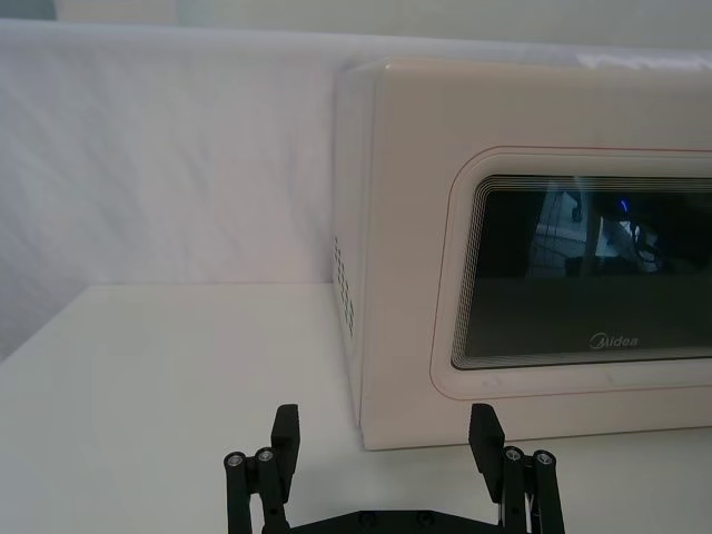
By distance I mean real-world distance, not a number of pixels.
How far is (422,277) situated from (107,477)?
9.87 inches

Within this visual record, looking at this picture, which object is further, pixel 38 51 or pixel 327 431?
pixel 38 51

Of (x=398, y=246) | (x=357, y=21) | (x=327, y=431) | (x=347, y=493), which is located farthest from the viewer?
(x=357, y=21)

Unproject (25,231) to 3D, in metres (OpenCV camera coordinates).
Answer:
(-0.402, -0.042, 0.526)

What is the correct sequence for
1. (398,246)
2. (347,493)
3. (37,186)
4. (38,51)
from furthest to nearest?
(37,186) → (38,51) → (347,493) → (398,246)

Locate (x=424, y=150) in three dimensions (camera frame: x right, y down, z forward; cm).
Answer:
(3.2, -5.8, 22.1)

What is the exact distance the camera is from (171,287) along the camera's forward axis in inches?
21.88

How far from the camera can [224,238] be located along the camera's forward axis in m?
0.55

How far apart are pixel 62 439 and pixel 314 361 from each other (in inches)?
8.18

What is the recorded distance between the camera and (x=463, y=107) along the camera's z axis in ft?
0.70

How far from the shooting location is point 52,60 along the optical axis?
454 mm

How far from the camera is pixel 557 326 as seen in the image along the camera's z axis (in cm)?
28.1

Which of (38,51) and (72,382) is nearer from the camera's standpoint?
(72,382)

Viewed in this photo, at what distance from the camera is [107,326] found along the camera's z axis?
462 mm

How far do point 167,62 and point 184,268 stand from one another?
24.1 cm

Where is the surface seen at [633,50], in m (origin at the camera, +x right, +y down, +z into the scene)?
(0.326, -0.258, 0.520)

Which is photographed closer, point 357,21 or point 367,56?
point 367,56

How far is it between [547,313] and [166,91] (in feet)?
1.45

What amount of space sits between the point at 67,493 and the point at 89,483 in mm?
13

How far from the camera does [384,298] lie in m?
0.26

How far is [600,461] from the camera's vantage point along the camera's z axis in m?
0.30

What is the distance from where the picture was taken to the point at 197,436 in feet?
1.09

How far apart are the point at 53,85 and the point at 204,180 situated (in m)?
0.18
